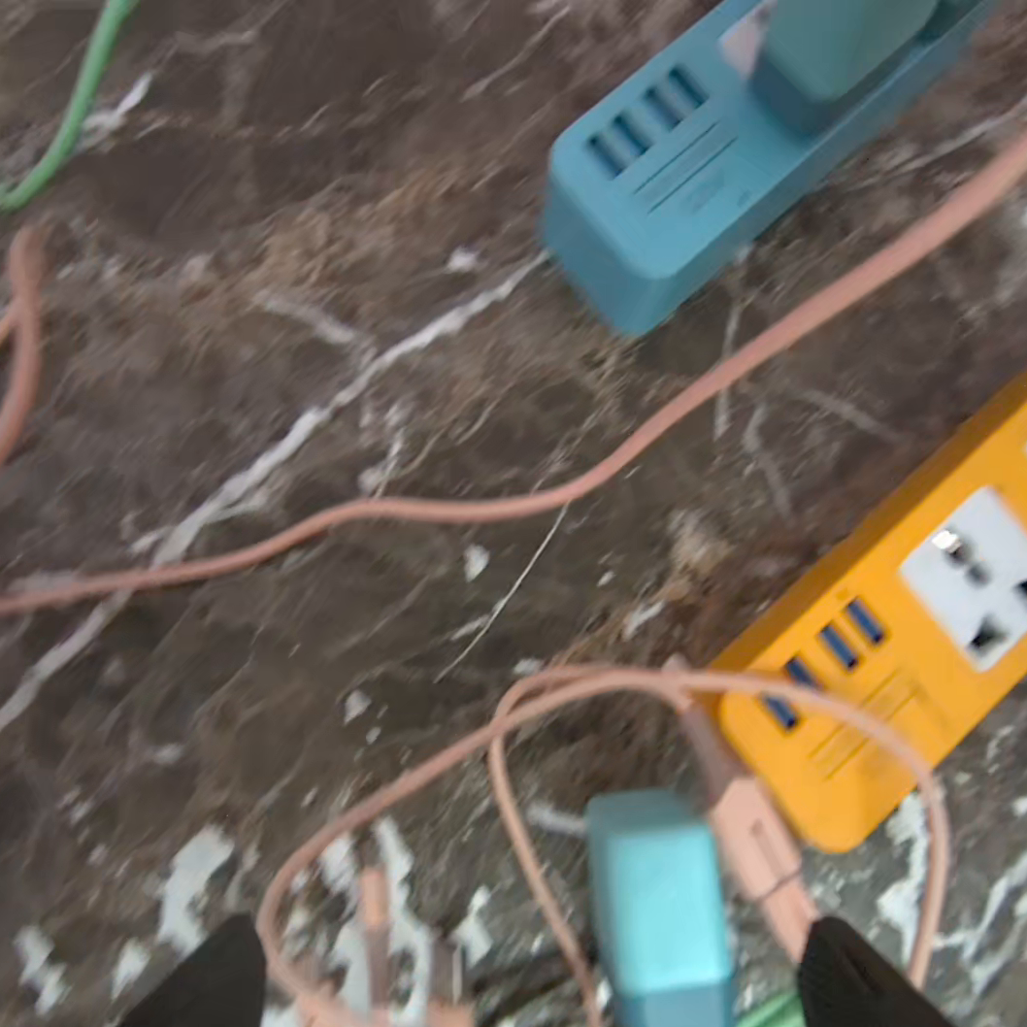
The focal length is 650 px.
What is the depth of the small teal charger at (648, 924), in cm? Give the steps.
True span ≈ 3.1 cm
Opposite edges: (595, 934), (726, 910)
Span in pixels = sqrt((726 - 595)^2 + (934 - 910)^2) = 133 px
Distance from the camera = focal length * true span / span in pixels = 650 * 3.1 / 133 = 15.2 cm
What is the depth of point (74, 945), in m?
0.177
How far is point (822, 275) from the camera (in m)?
0.213
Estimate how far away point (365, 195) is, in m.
0.207
